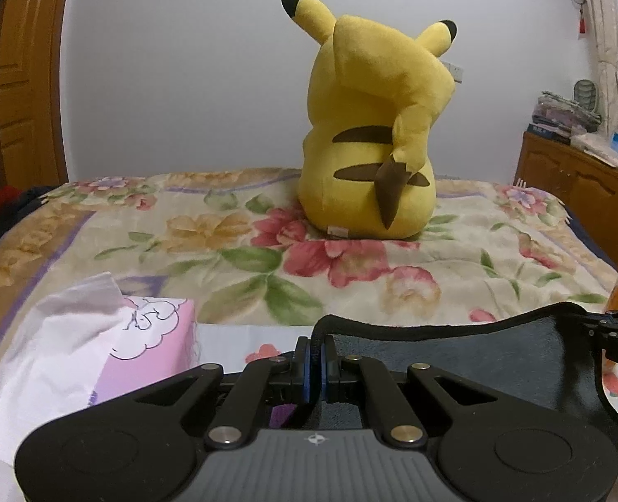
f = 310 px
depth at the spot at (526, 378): 17.5cm.
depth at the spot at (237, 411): 6.6cm.
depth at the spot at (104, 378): 13.0cm.
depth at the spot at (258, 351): 24.1cm.
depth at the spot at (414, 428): 5.7cm.
